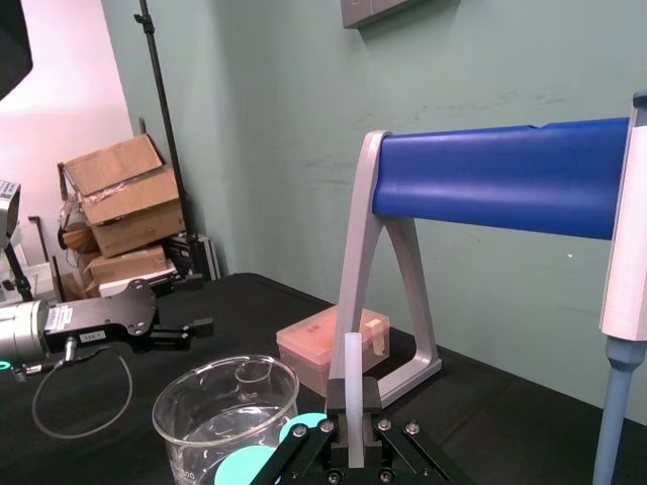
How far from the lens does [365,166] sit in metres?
0.35

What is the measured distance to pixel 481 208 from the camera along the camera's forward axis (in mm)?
276

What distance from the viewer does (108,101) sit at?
2.26 metres

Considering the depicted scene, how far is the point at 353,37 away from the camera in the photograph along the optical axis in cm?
84.3

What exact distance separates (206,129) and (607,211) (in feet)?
4.99

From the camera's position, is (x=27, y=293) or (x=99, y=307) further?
(x=27, y=293)

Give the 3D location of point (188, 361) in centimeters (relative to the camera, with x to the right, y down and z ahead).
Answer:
(-18.8, 15.2, 53.8)

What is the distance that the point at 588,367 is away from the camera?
63.2cm

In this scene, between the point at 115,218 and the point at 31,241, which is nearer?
the point at 115,218

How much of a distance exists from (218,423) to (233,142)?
4.044ft

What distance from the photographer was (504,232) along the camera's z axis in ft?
2.25

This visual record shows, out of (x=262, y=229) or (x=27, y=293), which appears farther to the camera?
(x=262, y=229)

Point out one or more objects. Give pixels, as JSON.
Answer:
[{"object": "rod", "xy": [349, 374]}]

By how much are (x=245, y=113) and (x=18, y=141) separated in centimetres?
156.9

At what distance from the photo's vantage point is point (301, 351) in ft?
1.44

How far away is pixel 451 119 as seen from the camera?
0.71 m

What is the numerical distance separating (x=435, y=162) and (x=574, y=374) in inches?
21.67

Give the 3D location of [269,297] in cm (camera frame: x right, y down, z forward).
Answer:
(-10.5, 8.8, 72.3)
